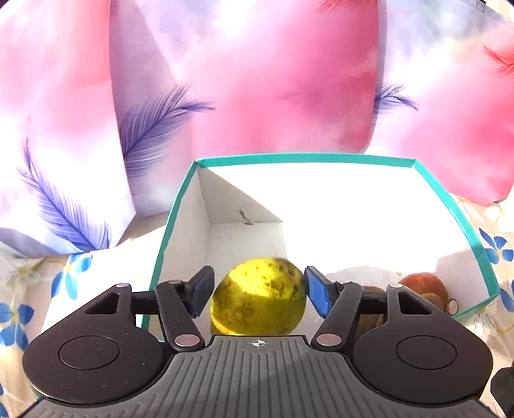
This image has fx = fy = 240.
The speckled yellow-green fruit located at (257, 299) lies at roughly 10.5 cm from the camera.
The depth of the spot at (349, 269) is 27.1 cm.
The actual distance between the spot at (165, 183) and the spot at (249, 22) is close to 25.1 cm.
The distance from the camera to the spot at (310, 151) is 37.4 cm.
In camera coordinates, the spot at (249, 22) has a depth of 22.6 cm.
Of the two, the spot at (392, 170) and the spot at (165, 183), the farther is the spot at (165, 183).
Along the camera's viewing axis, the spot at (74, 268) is 27.7 cm out.
